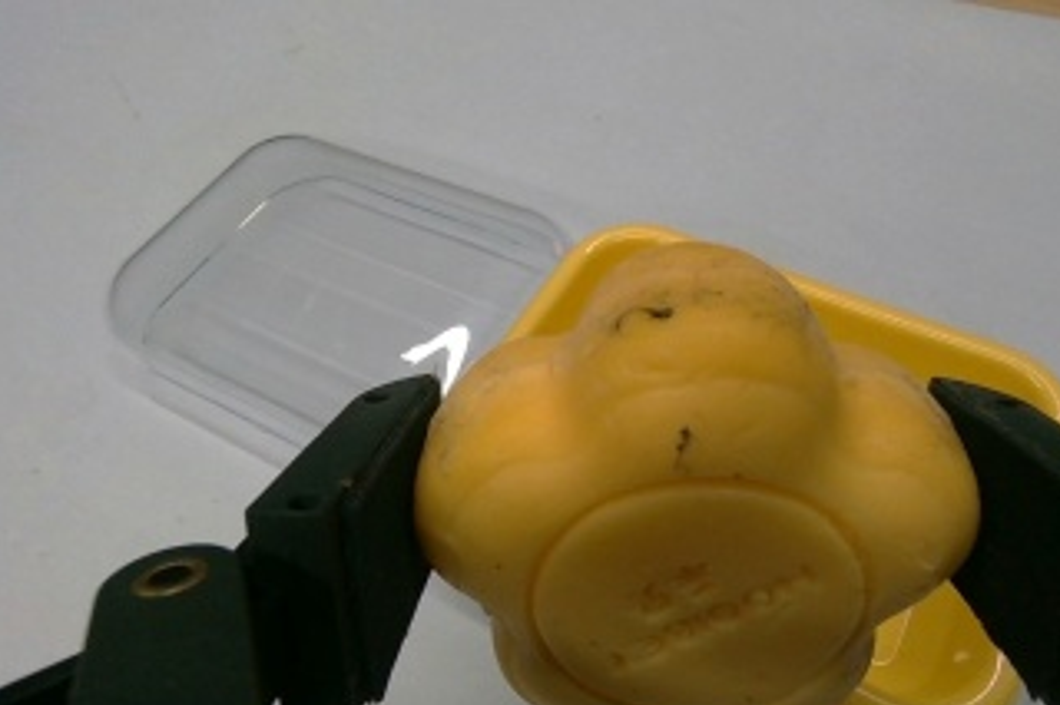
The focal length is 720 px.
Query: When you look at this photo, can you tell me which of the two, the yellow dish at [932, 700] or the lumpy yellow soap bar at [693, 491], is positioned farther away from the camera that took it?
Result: The yellow dish.
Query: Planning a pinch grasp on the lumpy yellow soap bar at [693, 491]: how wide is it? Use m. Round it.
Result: 0.05 m.
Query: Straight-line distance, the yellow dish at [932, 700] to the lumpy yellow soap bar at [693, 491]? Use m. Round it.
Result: 0.09 m.
